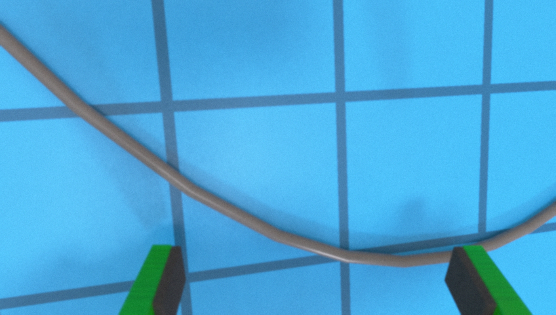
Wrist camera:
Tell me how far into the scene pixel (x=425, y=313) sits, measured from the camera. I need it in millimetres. 134 mm
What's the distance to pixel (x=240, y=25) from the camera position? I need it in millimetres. 108 mm
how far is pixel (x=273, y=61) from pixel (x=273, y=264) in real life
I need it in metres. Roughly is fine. 0.06 m
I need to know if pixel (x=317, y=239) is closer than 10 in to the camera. yes
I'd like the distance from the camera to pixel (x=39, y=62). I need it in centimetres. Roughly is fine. 10 cm
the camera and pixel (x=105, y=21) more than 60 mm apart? yes
